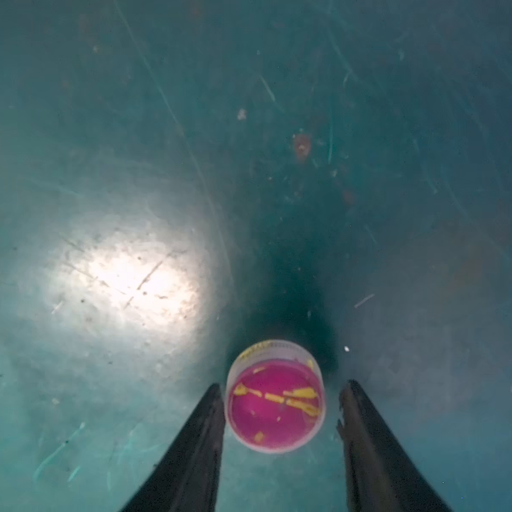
The lid at pixel (275, 402) width, in inches? A rough figure will do.

1 inch.

So how far away from us is the lid at pixel (275, 402) in this picture, in inches? A rough figure will do.

3 inches.

